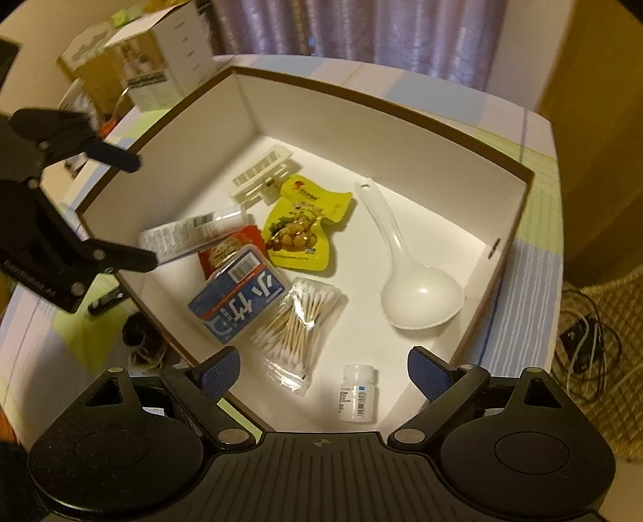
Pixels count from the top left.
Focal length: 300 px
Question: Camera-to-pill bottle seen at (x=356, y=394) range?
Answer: 223 mm.

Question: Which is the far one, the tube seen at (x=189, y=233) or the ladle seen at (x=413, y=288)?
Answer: The tube.

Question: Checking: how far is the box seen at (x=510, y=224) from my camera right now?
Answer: 185 mm.

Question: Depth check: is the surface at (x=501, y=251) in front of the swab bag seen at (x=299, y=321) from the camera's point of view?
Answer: Yes.

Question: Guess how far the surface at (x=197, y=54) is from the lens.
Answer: 412 mm.

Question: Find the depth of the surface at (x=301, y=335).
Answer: 256 mm.

